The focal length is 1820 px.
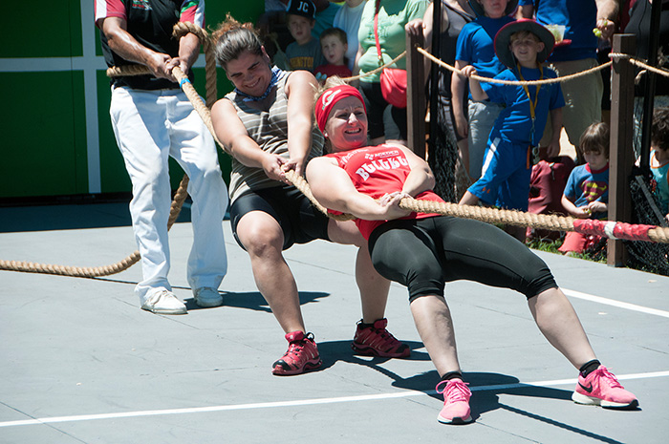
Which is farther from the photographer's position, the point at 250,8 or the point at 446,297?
the point at 250,8

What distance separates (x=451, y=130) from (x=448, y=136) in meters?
0.11

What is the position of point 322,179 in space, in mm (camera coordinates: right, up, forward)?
(-53, 190, 8047)

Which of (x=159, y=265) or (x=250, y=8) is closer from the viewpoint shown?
(x=159, y=265)

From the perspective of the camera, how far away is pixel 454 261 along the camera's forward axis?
7.59 meters

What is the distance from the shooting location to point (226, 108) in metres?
9.45

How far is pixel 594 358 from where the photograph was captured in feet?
23.8

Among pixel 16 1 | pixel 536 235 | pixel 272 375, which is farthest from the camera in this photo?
pixel 16 1

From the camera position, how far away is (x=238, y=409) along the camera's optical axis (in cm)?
737

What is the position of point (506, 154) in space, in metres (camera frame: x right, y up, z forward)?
(1.37, 0.54, 14.56)

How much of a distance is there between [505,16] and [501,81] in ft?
4.71

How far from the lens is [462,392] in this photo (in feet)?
23.1

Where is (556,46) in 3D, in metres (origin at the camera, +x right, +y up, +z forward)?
(1.90, 1.51, 15.61)

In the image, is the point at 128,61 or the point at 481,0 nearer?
the point at 128,61

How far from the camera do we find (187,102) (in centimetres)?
1155

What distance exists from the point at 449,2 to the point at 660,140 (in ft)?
13.7

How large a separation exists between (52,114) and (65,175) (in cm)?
72

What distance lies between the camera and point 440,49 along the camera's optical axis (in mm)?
16750

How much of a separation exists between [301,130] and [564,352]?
7.42 ft

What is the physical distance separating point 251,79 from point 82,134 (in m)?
11.4

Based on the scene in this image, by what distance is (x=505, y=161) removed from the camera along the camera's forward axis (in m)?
14.6

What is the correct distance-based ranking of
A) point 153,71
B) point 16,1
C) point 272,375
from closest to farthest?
point 272,375 → point 153,71 → point 16,1

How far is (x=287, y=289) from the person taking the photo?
849 centimetres
